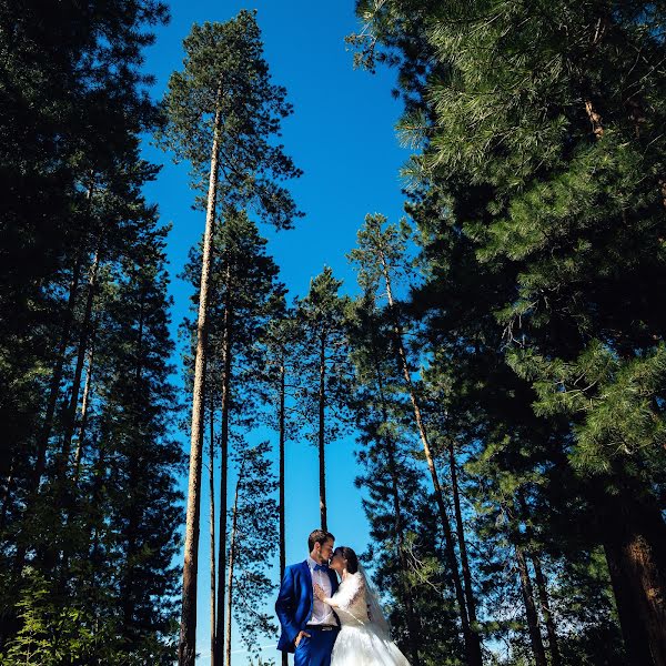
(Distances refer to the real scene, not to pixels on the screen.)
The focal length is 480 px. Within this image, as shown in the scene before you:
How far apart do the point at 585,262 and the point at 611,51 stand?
2578 mm

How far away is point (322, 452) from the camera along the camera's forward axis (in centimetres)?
1922

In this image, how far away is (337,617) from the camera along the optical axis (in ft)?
14.8

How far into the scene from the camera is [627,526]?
5.99m

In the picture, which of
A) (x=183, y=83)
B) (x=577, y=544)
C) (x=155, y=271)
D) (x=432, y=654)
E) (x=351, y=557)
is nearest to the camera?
(x=351, y=557)

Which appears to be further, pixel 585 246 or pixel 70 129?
pixel 70 129

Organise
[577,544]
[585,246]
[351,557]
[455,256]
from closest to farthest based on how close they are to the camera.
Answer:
1. [351,557]
2. [585,246]
3. [577,544]
4. [455,256]

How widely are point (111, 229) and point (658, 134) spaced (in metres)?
14.2

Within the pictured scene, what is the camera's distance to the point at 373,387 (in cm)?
1888

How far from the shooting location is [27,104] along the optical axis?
7023mm

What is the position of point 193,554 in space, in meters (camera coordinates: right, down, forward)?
(-2.45, 3.90, 8.49)

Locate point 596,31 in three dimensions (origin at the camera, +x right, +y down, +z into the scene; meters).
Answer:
(2.26, -2.58, 4.13)

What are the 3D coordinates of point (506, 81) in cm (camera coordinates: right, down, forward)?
(153, -222, 425)

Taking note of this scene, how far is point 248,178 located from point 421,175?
964 centimetres

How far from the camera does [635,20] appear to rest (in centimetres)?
412

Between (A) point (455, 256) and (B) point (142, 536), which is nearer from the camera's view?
(A) point (455, 256)

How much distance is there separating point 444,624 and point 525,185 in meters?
15.0

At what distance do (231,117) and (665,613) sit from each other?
44.7 feet

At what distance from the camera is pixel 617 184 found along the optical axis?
18.7ft

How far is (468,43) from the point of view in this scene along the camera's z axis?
404 cm

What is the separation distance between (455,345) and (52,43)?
29.2 ft

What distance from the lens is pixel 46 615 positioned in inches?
189

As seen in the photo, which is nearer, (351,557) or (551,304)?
(351,557)
